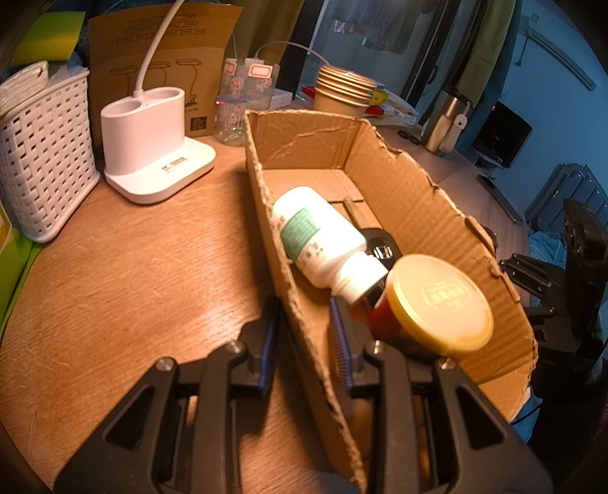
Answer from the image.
Measured from the camera, the farther of the surface at (397, 310) and the surface at (380, 67) is the surface at (380, 67).
The surface at (269, 204) appears at a camera distance of 10.3 cm.
Judging by eye, the surface at (284, 241) is 13.7 cm from the camera.
